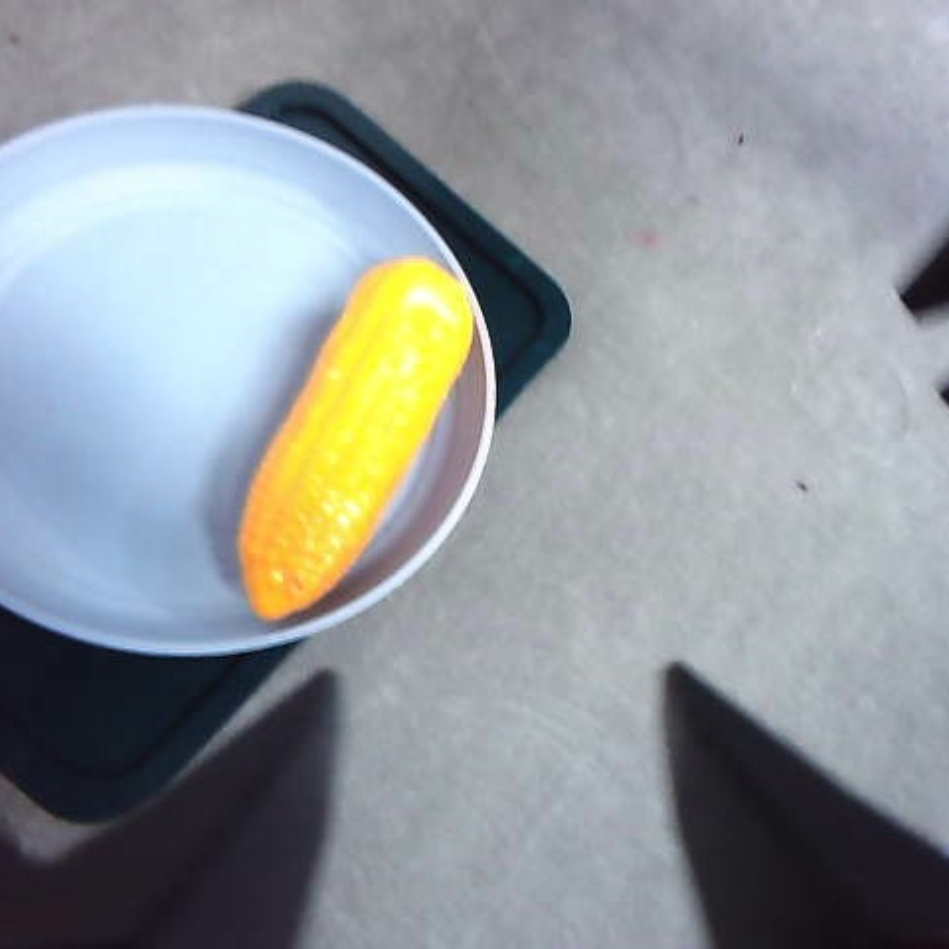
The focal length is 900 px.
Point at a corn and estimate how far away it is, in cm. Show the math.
Position in the image: (354, 437)
Edge pixels: (255, 614), (442, 268)
Apparent span = √((442 − 255)² + (614 − 268)²) = 393 px
Real span ≈ 13.2 cm
Depth = focal length × real span ÷ apparent span = 900 × 13.2 ÷ 393 = 30.2 cm
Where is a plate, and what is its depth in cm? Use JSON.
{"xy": [52, 335], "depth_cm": 31.7}
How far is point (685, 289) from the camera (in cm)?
41.6
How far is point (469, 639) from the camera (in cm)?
32.9
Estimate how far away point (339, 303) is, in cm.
35.5
